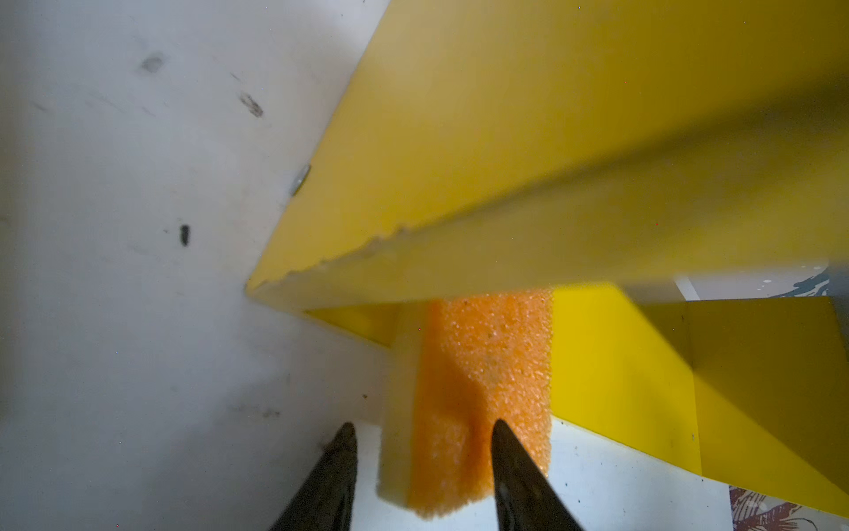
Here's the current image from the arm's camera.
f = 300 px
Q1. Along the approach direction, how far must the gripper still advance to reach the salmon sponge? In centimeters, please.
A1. About 0.7 centimetres

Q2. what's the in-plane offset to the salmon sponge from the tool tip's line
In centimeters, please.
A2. Right by 1.6 centimetres / up by 1.6 centimetres

